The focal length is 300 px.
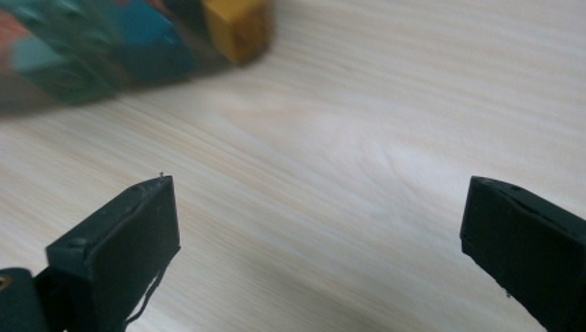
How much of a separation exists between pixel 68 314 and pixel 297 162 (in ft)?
0.369

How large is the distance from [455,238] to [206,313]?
0.113m

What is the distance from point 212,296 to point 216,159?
66 mm

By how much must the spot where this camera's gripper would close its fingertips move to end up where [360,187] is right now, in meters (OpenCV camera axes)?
(0.024, 0.004, 0.034)

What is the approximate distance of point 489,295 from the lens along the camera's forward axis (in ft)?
0.402

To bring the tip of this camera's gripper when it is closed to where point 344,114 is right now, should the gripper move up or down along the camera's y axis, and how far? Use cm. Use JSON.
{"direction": "up", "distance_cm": 3.5}

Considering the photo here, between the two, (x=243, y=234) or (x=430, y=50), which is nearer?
(x=243, y=234)

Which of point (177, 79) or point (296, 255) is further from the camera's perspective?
point (177, 79)

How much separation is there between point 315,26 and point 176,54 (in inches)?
3.55

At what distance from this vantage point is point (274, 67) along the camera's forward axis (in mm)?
183

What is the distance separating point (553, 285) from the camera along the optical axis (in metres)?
0.062

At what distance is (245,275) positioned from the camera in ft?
0.433

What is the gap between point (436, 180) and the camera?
0.145m

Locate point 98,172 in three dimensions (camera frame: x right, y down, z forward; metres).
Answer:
(-0.103, 0.003, 0.159)

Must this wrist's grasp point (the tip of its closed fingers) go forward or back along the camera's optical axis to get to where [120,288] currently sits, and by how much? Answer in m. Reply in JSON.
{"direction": "back", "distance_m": 0.051}

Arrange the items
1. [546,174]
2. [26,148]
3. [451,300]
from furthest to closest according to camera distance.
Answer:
[26,148] > [546,174] > [451,300]

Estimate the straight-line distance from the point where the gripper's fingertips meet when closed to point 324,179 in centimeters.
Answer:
3.8

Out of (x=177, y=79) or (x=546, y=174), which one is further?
(x=177, y=79)

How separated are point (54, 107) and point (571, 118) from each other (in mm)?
290

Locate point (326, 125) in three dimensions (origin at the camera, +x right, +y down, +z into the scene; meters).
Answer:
(0.019, -0.022, 0.163)

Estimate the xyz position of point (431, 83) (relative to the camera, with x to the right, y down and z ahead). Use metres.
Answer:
(0.079, -0.047, 0.170)

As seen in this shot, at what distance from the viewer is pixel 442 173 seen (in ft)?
0.481

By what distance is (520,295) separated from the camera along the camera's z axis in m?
0.069

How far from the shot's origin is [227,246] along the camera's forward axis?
138 mm

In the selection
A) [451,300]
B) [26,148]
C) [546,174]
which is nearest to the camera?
[451,300]

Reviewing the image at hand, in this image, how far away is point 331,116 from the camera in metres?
0.165
